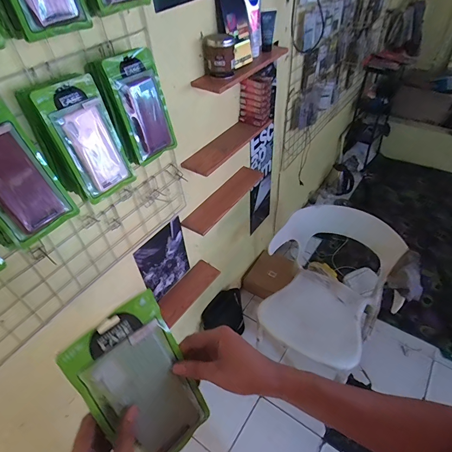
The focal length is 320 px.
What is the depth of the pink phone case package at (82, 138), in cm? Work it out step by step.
Opposite edges: (56, 82), (112, 193)
Physical span ≈ 23.1 cm
Span in the image = √((112 − 56)² + (193 − 82)²) = 124 px
Depth = focal length × physical span ÷ span in the image = 320 × 23.1 ÷ 124 = 59.6 cm
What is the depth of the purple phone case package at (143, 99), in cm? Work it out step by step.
Opposite edges: (121, 53), (157, 156)
Physical span ≈ 22.6 cm
Span in the image = √((157 − 121)² + (156 − 53)²) = 109 px
Depth = focal length × physical span ÷ span in the image = 320 × 22.6 ÷ 109 = 66.3 cm
